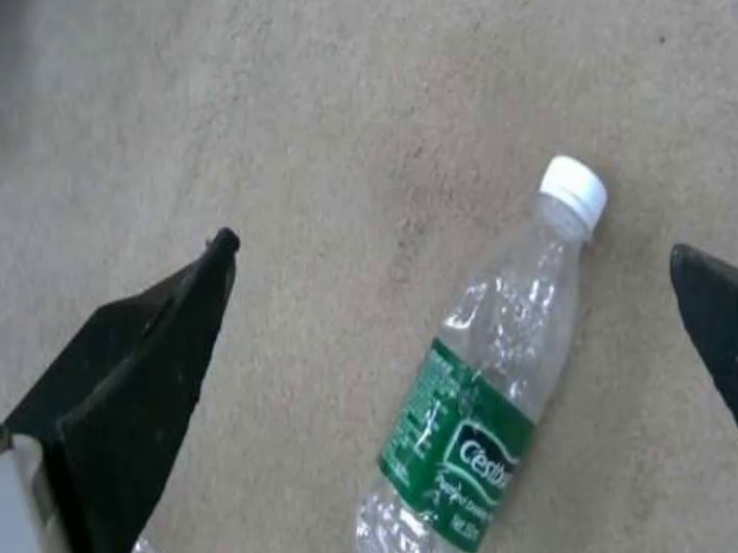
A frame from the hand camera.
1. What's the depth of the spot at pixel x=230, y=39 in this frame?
35 cm.
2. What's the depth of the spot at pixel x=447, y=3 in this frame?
29 cm.
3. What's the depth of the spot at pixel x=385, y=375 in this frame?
26 cm.
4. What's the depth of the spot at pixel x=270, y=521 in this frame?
28 cm.
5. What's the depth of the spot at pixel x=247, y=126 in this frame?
33 cm.
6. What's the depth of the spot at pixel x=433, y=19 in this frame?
29 cm.
